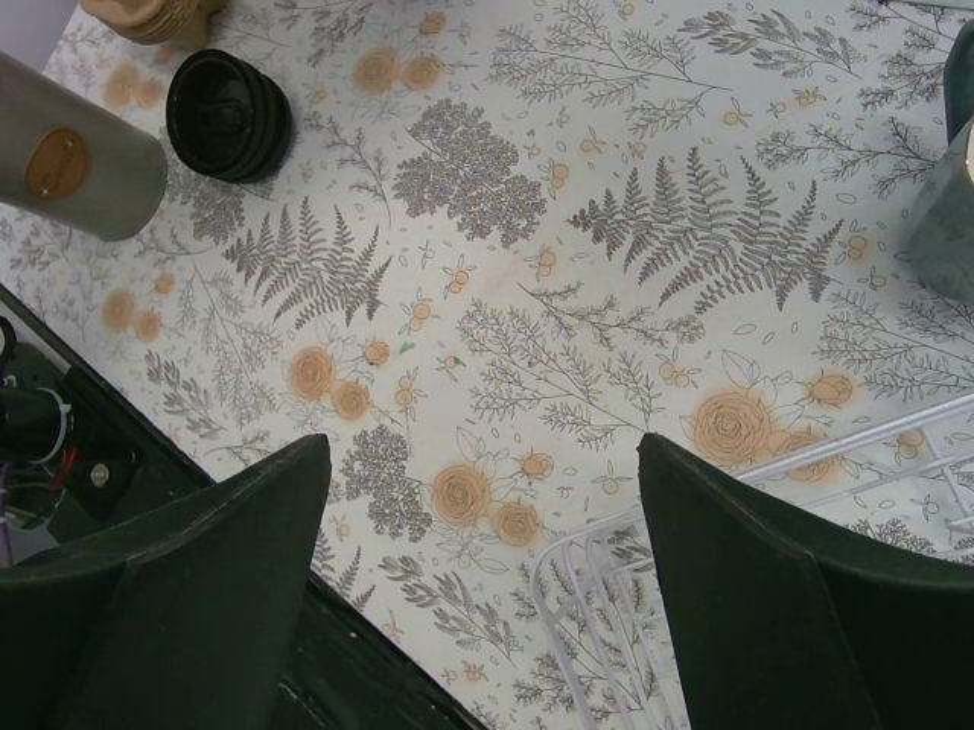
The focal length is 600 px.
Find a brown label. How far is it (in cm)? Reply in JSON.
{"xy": [58, 166], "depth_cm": 44.1}
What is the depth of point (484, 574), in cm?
37.9
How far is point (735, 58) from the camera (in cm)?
36.7
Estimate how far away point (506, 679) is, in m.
0.367
